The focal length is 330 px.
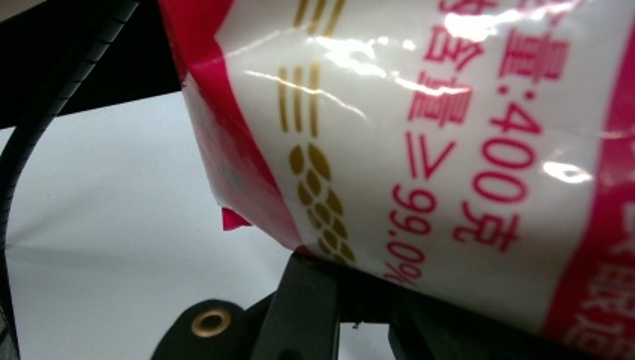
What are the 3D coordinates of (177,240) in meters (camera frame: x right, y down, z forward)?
(-0.097, 0.043, 0.227)

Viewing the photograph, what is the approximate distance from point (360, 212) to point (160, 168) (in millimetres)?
280

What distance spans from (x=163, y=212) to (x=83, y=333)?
3.75 inches

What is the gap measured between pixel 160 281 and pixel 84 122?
256 millimetres

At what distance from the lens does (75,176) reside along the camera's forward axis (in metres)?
0.280

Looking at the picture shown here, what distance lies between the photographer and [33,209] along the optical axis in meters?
0.248

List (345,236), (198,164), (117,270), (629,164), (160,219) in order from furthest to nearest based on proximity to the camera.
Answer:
(198,164)
(160,219)
(117,270)
(345,236)
(629,164)

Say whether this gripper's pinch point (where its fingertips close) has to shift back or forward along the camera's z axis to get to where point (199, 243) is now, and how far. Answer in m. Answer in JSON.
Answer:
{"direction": "forward", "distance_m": 0.112}

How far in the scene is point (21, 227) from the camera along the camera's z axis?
23.3 cm

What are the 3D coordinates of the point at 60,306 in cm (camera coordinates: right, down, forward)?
(-14.7, 7.3, 18.5)

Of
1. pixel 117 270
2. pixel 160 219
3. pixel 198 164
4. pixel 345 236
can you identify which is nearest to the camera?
pixel 345 236

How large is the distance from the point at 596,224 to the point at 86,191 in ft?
1.042

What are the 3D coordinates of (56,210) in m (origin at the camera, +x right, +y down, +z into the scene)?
(-0.199, 0.024, 0.247)

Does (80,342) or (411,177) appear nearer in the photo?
(411,177)

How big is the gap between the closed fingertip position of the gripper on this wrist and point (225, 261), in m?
0.131

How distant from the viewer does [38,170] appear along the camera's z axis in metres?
0.287

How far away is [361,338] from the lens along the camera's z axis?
0.576 ft

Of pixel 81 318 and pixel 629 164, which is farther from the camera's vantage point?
pixel 81 318

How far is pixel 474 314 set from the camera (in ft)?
0.198

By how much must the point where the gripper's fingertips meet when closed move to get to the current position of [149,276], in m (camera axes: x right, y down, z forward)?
(-0.114, 0.054, 0.090)

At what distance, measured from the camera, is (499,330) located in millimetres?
57

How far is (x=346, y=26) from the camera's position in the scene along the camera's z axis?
0.052 metres

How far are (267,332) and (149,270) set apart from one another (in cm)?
18.2

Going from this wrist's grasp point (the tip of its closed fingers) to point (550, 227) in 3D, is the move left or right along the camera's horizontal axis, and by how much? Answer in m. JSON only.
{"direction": "right", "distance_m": 0.022}

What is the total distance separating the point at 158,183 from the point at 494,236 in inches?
11.00

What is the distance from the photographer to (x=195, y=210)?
25.0 centimetres

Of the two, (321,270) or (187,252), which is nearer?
(321,270)
